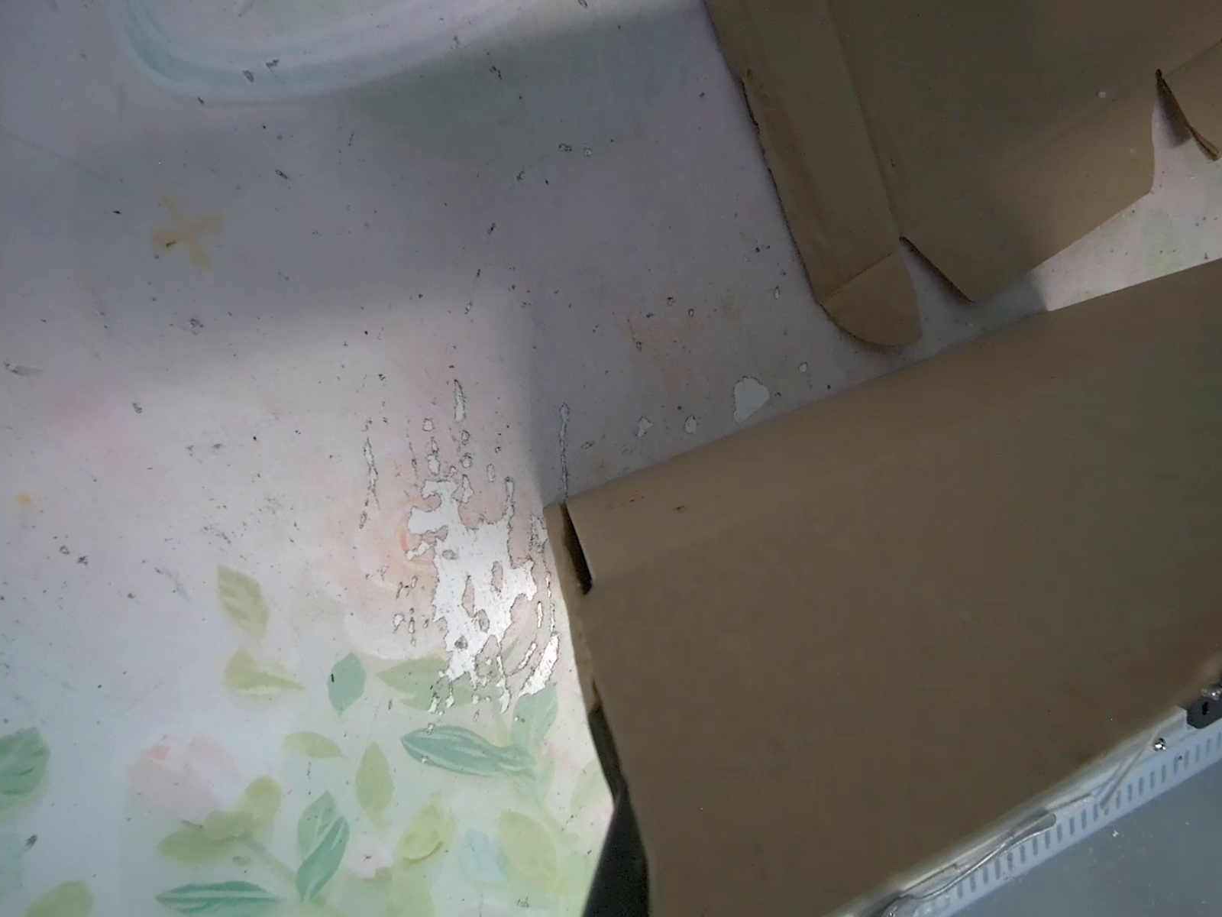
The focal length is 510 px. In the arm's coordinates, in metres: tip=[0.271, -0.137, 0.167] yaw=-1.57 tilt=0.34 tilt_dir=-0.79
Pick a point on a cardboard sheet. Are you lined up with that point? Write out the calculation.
Cardboard sheet: at (953, 125)
Spot straight below the gripper: (556, 536)
Gap right in the picture ≈ 0.192 m
Gap up in the picture ≈ 0.179 m
Picture right, in the arm's axes = (cos(yaw), sin(yaw)) = (cos(-1.57), sin(-1.57)) = (0.001, -1.000)
Picture up, in the arm's axes = (-sin(yaw), cos(yaw)) = (1.000, 0.001)
Move = gap right × picture right + gap up × picture up = 0.192 × (0.001, -1.000) + 0.179 × (1.000, 0.001) = (0.179, -0.192) m
Goal = tip + move = (0.271, -0.137) + (0.179, -0.192) = (0.450, -0.329) m
Length of the move = √(0.179² + (-0.192)²) = 0.262 m
Lined up (within 0.02 m)? 0.262 ≥ 0.02, so no
